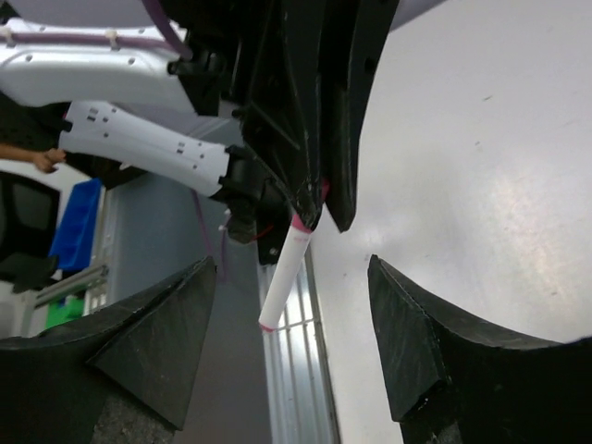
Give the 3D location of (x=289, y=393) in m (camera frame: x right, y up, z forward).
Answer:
(-0.020, -0.244, 0.509)

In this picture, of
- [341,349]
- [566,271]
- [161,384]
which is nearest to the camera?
[161,384]

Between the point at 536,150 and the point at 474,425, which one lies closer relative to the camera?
the point at 474,425

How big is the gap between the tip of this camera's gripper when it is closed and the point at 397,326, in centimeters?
5.9

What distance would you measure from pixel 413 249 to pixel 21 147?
0.479m

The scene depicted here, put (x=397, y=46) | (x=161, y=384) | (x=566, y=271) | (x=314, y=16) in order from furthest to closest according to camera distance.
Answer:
1. (x=397, y=46)
2. (x=566, y=271)
3. (x=314, y=16)
4. (x=161, y=384)

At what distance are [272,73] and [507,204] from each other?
381 millimetres

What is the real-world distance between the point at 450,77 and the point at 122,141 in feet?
1.561

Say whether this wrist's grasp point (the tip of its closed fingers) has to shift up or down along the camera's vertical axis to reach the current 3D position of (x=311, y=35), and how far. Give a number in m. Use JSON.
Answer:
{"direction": "up", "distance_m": 0.102}

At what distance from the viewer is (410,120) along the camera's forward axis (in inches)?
22.27

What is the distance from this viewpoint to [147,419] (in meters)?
0.087

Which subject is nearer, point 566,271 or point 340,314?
point 566,271

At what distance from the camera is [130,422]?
0.260 ft

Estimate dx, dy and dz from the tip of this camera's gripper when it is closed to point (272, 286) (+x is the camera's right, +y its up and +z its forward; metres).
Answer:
(-0.014, -0.023, 0.078)

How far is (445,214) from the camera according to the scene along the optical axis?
485mm

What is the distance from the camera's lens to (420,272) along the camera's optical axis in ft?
1.560

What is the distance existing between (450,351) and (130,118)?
18.55 inches

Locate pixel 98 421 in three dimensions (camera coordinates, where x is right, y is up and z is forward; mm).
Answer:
(-40, -39, 70)

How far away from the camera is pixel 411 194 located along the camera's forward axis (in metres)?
0.521

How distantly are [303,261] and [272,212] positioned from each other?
0.096 metres

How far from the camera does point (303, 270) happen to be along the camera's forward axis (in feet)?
1.854

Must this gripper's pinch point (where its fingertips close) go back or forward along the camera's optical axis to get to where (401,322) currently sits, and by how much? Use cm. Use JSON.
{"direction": "back", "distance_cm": 5.3}

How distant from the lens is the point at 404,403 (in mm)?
94

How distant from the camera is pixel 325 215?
588 millimetres

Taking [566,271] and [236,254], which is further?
[236,254]

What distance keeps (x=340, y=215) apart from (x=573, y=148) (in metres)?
0.414

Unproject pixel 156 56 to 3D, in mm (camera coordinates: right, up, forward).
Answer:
(-122, 136, 300)
